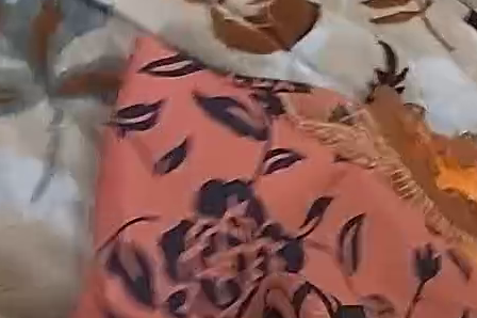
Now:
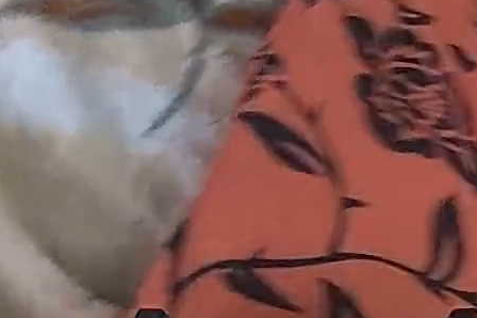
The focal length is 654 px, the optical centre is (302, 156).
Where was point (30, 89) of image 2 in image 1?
out of view
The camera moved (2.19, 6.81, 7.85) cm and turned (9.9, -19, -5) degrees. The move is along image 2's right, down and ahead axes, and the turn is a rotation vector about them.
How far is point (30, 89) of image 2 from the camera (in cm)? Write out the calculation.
Same point in image 1: out of view, so can't triangulate
Depth by eye ≈ 19.1 cm
